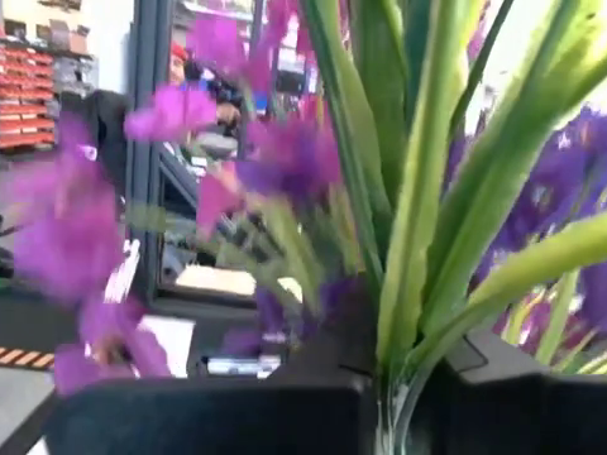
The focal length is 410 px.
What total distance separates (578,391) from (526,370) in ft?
0.081

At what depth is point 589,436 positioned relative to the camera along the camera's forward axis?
3.3cm

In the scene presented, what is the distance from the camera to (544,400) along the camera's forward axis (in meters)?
0.036

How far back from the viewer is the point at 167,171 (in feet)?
1.721

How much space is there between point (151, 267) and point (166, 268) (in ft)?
0.123

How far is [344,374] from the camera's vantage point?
2.26 inches

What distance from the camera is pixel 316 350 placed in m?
0.065

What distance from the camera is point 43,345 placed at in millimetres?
504

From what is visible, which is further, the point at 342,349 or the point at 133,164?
the point at 133,164

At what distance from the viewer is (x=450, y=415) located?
0.198 ft

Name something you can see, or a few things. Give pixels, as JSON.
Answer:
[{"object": "purple flower", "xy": [420, 215]}]

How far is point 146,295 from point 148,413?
0.583 m

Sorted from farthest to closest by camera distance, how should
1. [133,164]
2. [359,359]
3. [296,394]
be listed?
[133,164] → [359,359] → [296,394]

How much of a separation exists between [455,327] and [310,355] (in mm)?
26

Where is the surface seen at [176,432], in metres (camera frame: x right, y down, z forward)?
(-0.011, 0.018, 0.037)

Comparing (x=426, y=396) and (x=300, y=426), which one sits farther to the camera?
(x=426, y=396)

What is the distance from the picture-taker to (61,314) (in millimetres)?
570

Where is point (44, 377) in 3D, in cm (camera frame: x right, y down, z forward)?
(-27.2, 15.9, 45.3)
